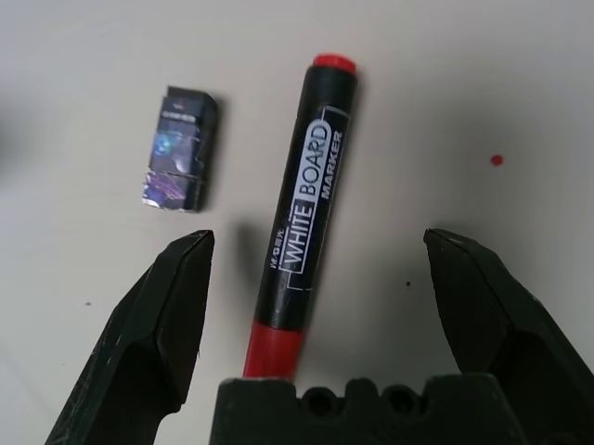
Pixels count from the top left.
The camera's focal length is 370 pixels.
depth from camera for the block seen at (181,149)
125 millimetres
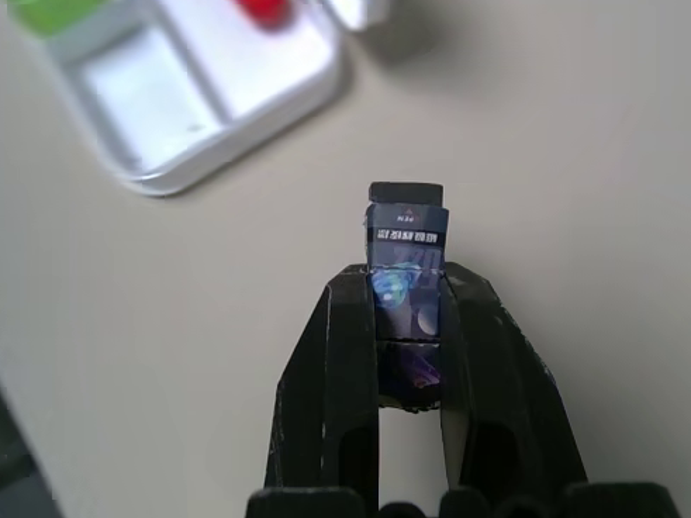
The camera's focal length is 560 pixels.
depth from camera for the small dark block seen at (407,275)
113 millimetres
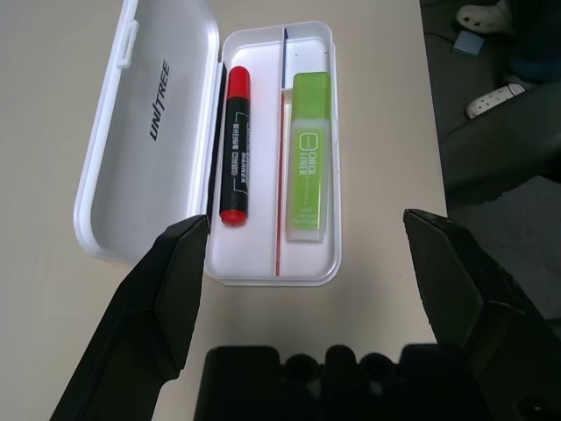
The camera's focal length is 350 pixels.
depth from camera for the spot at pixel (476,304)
76 millimetres
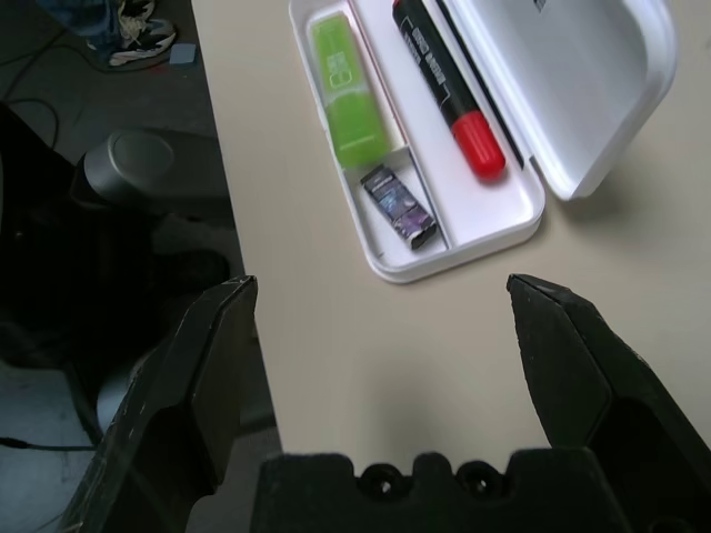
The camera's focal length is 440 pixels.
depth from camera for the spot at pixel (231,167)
258 millimetres
